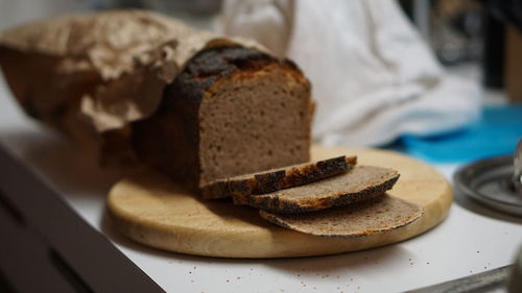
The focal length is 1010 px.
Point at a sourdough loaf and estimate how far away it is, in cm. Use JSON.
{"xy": [229, 118], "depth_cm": 90.7}
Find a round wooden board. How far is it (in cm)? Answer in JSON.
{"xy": [245, 227], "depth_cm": 81.0}
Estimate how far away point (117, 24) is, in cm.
112.4
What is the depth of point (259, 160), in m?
0.93
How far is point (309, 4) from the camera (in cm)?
112.0
